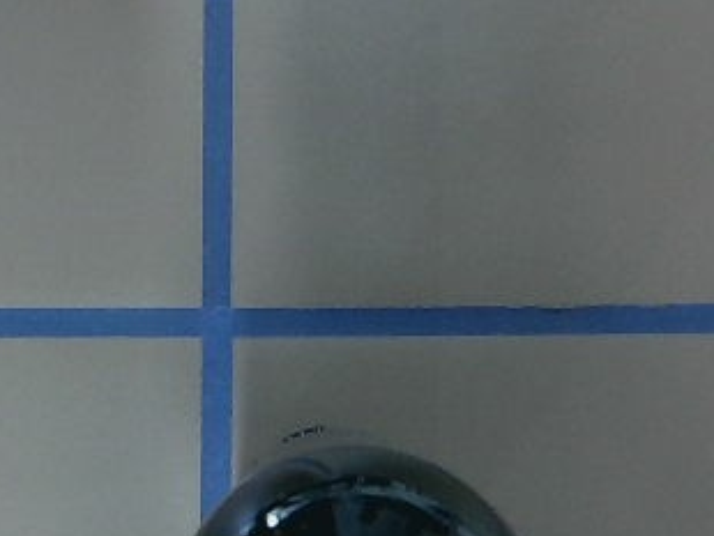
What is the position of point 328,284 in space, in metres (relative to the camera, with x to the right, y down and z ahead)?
(-0.010, 0.005, 0.356)

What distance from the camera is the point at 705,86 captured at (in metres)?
0.368

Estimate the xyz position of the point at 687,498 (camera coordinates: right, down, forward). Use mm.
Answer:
(107, 75, 354)

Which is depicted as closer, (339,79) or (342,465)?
(342,465)

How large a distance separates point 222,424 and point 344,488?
0.517 feet

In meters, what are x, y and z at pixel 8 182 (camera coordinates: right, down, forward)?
(-0.118, -0.029, 0.355)

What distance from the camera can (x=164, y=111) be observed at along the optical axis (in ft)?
1.181

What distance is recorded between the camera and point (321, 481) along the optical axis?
20.1cm

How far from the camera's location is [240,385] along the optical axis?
351 mm

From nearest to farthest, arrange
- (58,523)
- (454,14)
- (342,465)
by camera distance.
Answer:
(342,465)
(58,523)
(454,14)

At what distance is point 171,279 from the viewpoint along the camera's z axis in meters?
0.354

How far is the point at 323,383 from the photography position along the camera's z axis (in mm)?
353

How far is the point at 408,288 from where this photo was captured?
0.357m

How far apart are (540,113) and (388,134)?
0.052 meters

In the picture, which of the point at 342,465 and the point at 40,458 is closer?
the point at 342,465

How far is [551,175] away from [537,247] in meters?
0.025

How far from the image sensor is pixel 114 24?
14.26 inches

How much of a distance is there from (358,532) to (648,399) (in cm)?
19.3

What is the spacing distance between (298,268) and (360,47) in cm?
7.9

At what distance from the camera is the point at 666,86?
0.368 m

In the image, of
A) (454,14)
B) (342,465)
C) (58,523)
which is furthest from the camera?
(454,14)

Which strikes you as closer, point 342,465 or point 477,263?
point 342,465

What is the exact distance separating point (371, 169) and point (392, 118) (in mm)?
19
